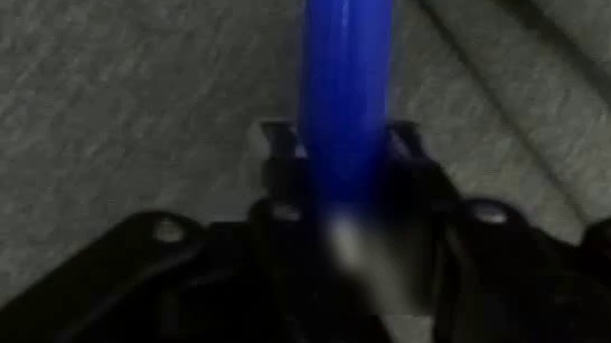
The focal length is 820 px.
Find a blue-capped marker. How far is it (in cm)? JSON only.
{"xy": [348, 8], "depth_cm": 15.2}
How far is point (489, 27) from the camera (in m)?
0.192
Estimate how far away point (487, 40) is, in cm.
19.3
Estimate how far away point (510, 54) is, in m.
0.194
